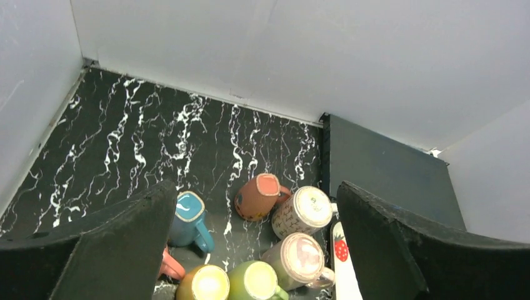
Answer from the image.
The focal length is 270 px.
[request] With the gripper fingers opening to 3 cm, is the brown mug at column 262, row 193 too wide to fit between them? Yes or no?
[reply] yes
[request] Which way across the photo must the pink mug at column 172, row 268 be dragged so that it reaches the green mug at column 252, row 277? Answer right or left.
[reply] right
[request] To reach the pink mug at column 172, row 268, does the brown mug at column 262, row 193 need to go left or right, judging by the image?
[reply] left
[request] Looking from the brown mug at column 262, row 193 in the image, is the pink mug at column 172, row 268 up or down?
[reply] down
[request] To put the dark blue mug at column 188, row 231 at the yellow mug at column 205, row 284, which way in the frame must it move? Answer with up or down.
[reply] down
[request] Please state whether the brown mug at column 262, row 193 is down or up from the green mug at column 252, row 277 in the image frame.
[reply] up
